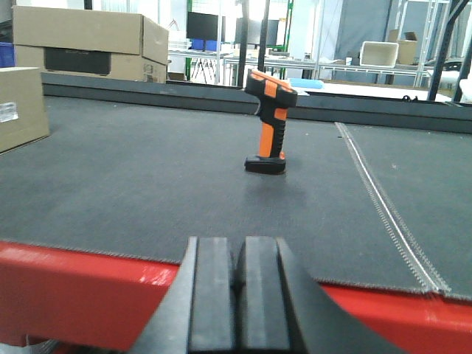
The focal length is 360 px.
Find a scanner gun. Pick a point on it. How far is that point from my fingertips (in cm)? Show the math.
Where the fingertips would meet: at (235, 257), depth: about 12.0 cm
Scanner gun: at (270, 120), depth: about 60.9 cm
Forward = object depth - fingertip depth = 60.9 - 12.0 = 48.9 cm
Right of the fingertips: about 5.8 cm
Down from the fingertips: about -10.8 cm
Distance = sqrt(forward^2 + right^2 + down^2) = sqrt(48.9^2 + 5.8^2 + (-10.8)^2) = 50.4 cm
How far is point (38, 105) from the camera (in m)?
0.775
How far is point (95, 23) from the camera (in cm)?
123.5
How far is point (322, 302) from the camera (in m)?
0.083
